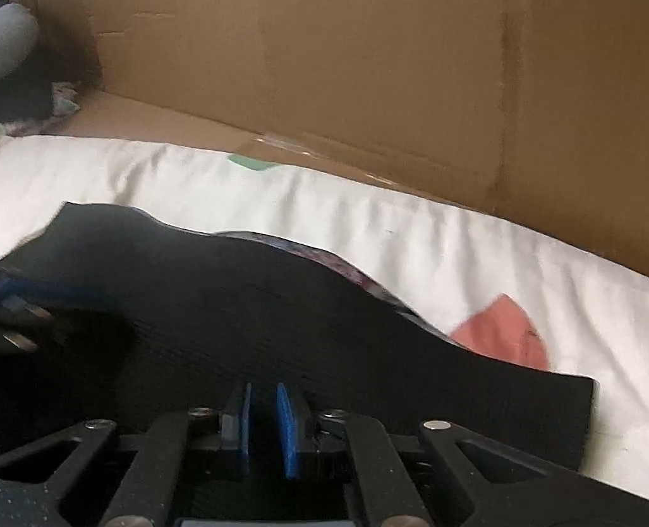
In this image, which is closer: the surface at (398,183) or the surface at (595,283)? Answer in a sentence.
The surface at (595,283) is nearer the lens.
Is it the surface at (447,93) or the surface at (141,21) that's closer to the camera? Answer in a sentence.
The surface at (447,93) is nearer the lens.
From this vantage point, how far off is the surface at (253,225) (m)? Round it. Tell me briefly.
Around 0.28 m.
